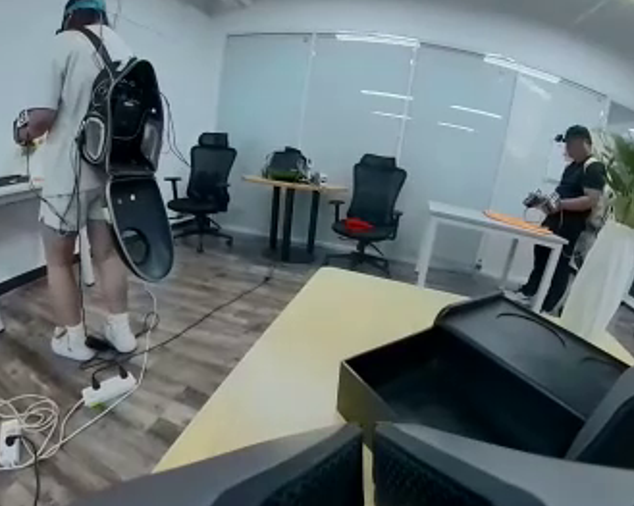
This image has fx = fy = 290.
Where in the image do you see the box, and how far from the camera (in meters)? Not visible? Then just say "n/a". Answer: x=484, y=378, 0.2 m
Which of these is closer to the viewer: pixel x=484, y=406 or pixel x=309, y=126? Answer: Pixel x=484, y=406 is in front.
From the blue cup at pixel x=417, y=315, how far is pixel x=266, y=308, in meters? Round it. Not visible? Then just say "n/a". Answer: n/a
